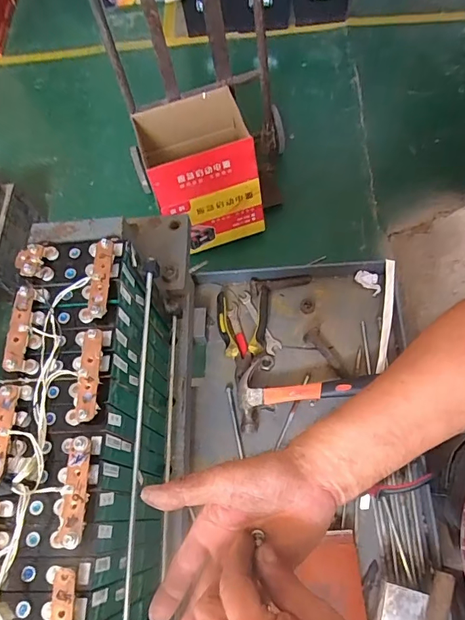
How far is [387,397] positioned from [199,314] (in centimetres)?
49.9

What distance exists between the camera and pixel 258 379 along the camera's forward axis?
0.754 m

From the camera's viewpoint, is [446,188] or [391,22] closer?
[446,188]

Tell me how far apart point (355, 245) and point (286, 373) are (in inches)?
43.34

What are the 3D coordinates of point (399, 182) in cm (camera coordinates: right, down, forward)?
(70.9, -51.9, 183.5)

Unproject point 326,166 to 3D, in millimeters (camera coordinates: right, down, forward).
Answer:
(403, -588, 1860)

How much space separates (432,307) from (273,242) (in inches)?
26.07

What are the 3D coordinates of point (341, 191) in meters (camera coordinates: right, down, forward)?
(0.457, -0.474, 1.807)

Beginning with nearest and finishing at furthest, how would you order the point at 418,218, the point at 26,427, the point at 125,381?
1. the point at 26,427
2. the point at 125,381
3. the point at 418,218

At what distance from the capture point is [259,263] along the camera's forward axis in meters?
1.758

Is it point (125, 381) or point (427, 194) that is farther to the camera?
point (427, 194)

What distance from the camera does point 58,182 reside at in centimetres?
192.5

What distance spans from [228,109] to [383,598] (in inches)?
60.11

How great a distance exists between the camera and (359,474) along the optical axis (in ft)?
1.042

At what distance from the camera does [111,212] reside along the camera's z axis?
1.974 meters

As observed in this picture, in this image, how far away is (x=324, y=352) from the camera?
767 mm

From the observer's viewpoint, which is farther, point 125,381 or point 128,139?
point 128,139

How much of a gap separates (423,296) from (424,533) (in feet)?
3.398

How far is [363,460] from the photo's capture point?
0.318 meters

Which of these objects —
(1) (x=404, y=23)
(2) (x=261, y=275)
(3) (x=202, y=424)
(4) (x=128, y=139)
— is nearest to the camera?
(3) (x=202, y=424)

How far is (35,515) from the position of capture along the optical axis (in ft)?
1.373

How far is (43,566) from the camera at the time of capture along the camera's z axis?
39.4cm

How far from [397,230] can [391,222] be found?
4.7 cm
